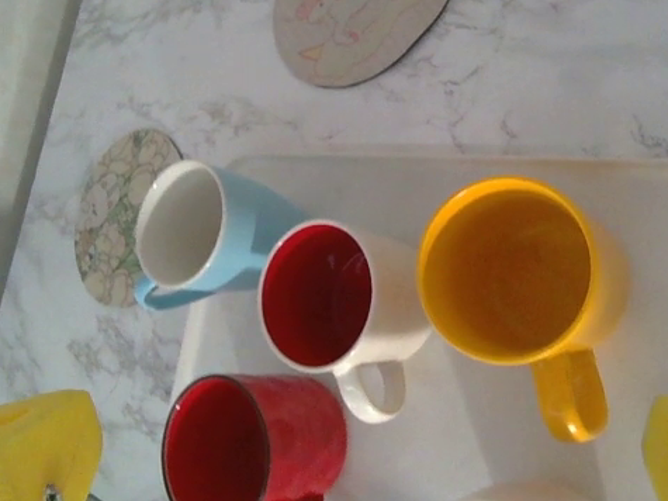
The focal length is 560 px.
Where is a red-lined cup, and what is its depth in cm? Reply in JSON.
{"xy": [225, 420], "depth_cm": 37.2}
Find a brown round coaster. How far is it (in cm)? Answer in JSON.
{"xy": [125, 170], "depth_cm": 57.4}
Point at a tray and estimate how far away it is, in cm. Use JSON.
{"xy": [470, 431], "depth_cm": 32.7}
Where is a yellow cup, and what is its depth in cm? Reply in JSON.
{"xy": [523, 279], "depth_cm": 32.1}
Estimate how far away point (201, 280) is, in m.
0.34
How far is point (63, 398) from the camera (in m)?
0.09
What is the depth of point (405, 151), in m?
0.40
